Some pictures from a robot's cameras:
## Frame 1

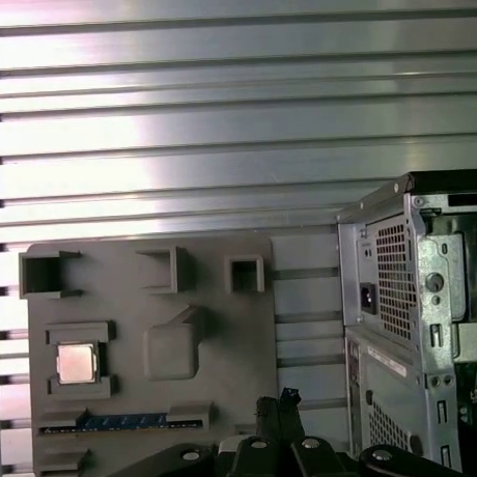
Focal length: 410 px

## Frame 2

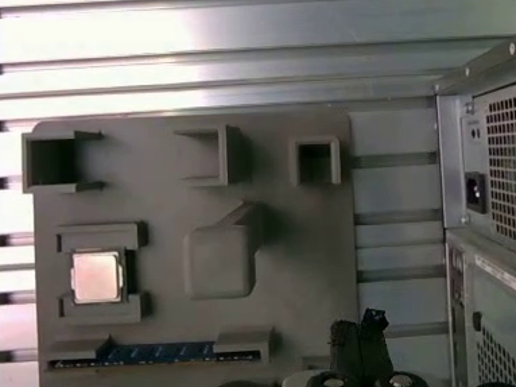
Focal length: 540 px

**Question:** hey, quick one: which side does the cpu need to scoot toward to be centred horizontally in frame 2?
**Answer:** right

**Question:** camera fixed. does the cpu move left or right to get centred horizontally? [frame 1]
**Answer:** right

